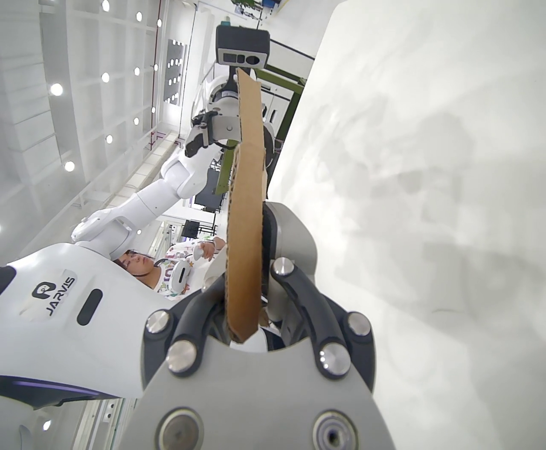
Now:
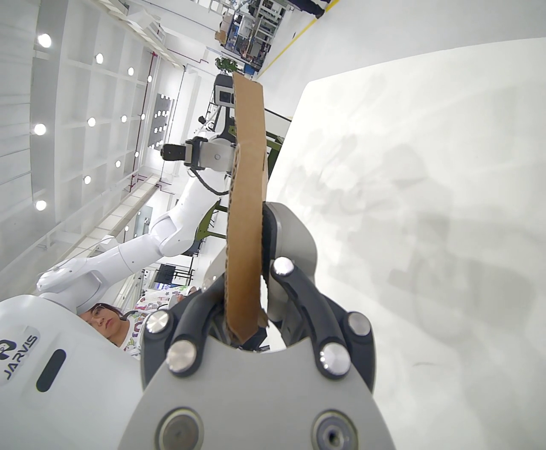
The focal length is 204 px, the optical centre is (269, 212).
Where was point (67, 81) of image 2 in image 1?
[76, 35]
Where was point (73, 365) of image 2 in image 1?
[109, 304]
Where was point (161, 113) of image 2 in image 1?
[174, 62]
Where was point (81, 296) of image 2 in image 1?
[112, 243]
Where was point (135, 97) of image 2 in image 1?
[146, 46]
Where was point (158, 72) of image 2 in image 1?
[168, 14]
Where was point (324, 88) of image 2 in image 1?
[356, 8]
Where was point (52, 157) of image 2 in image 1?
[73, 117]
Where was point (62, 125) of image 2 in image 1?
[77, 83]
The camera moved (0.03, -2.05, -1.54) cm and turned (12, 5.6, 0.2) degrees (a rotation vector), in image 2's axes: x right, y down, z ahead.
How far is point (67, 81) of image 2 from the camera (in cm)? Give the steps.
Match in image 1: (76, 35)
Lens distortion: too large to triangulate
Estimated depth ≈ 316.1 cm
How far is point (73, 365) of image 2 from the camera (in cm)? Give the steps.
Match in image 1: (109, 304)
Lens distortion: too large to triangulate
Estimated depth ≈ 31.1 cm
